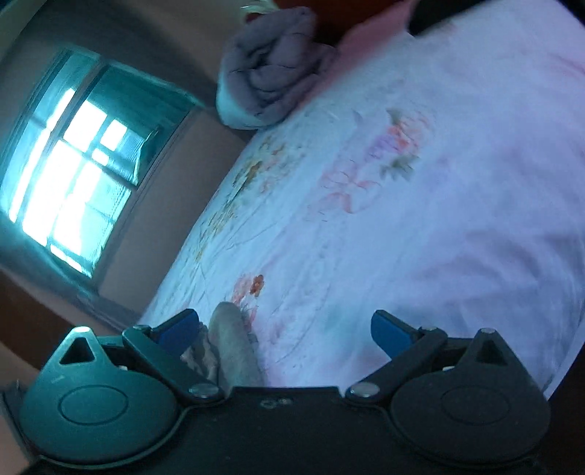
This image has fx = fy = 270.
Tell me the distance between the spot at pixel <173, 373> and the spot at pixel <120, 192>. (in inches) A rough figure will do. 81 in
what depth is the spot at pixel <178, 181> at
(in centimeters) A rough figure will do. 170 cm
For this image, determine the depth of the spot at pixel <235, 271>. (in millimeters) 449 mm
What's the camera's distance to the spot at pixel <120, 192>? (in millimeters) 1685 mm
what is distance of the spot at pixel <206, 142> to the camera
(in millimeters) 1694 mm
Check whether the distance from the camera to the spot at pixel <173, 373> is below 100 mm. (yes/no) yes
